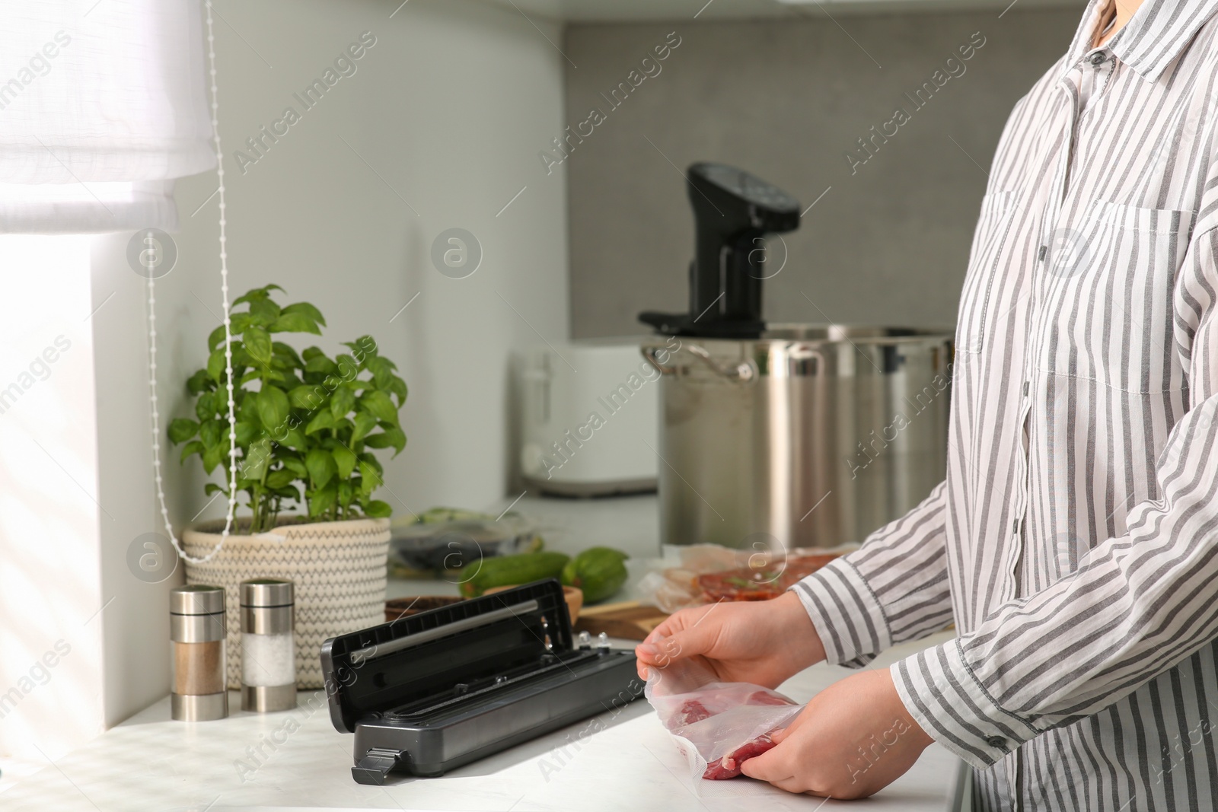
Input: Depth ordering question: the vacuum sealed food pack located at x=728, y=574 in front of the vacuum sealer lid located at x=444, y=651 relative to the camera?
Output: No.
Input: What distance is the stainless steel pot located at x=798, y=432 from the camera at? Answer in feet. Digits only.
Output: 6.5
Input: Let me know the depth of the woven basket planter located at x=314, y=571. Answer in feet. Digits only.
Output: 5.3
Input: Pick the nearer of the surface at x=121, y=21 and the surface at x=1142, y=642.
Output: surface at x=1142, y=642
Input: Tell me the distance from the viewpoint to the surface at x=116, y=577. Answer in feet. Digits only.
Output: 5.0
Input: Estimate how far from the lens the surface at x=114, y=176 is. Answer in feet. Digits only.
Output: 4.7
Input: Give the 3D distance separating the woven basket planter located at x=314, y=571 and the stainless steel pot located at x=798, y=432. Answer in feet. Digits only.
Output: 2.1
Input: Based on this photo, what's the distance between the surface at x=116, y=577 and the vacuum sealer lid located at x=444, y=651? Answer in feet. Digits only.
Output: 1.0
